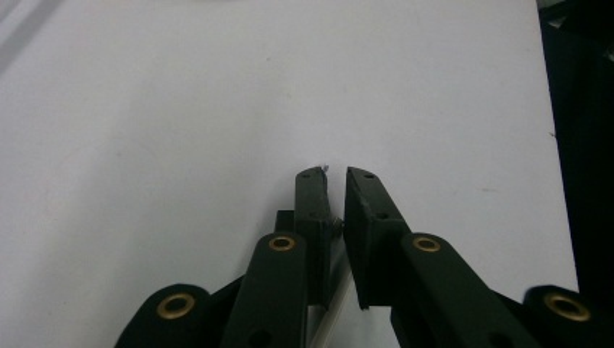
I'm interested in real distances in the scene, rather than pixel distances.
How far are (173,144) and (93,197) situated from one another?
3.3cm

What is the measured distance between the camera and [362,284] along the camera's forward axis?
7.5cm

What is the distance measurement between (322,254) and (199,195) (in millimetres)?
62

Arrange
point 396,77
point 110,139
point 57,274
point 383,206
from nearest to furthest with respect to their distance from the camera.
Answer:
point 383,206
point 57,274
point 110,139
point 396,77

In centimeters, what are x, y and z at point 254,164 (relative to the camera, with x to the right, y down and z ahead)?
(-2.0, -0.4, 12.2)

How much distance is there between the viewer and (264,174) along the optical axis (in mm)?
120

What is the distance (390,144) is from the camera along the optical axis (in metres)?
0.130

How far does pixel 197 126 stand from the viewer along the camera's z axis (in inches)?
4.98

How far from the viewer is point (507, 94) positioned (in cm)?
14.5

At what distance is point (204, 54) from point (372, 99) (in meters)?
0.078

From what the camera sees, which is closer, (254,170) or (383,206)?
(383,206)

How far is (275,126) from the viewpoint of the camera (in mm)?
129

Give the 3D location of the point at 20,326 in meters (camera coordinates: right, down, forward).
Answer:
(-0.087, 0.046, 0.095)

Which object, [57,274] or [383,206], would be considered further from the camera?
[57,274]

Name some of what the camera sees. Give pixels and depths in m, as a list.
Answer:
- thin white chopstick [327,324]: 0.100 m

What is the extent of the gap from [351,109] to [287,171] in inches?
1.58

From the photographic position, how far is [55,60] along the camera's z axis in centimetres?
13.4

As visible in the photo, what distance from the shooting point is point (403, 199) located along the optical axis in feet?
0.396
